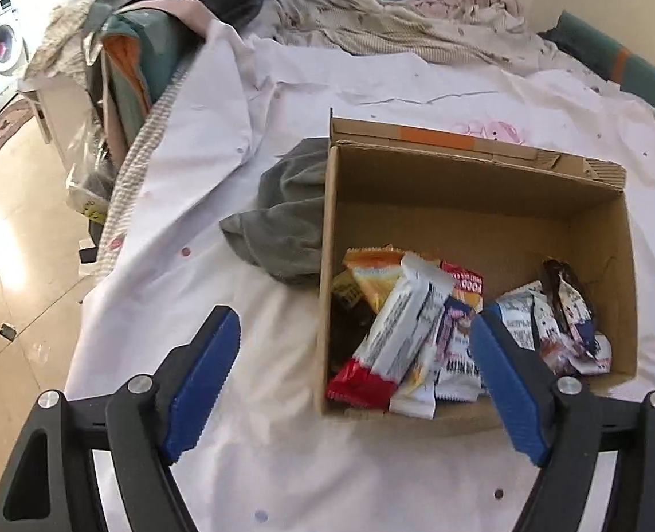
1. Need depth of point (274, 1) from the camera. Round it. Don't use digits.
Eighty-six centimetres
2. Which is further off, point (486, 189) or point (273, 150)?
Point (273, 150)
3. point (653, 206) further than 20 centimetres from cam
Write 1 for yes and 0 for no.
1
